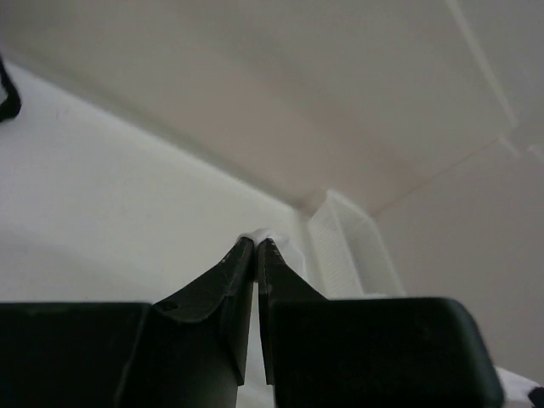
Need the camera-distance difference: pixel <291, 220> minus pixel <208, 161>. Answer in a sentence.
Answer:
Pixel <291, 220> is farther from the camera than pixel <208, 161> by 12.6 centimeters.
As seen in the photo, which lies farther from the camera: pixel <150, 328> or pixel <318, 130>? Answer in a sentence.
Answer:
Between pixel <150, 328> and pixel <318, 130>, the object deeper in the scene is pixel <318, 130>.
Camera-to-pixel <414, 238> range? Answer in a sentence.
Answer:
From the lens, pixel <414, 238> is about 92.4 centimeters away.
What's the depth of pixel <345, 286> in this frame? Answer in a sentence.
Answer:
The image puts pixel <345, 286> at a depth of 76.1 centimeters.
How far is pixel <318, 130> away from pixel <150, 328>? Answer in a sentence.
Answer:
Between pixel <318, 130> and pixel <150, 328>, the distance is 74.4 centimeters.
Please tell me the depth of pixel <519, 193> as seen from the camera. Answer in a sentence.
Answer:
From the lens, pixel <519, 193> is about 76.3 centimeters away.
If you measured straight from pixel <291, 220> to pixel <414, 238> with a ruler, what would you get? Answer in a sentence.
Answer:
The vector from pixel <291, 220> to pixel <414, 238> has a length of 35.4 centimeters.
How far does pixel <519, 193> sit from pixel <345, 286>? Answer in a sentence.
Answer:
As the crow flies, pixel <345, 286> to pixel <519, 193> is 46.0 centimeters.
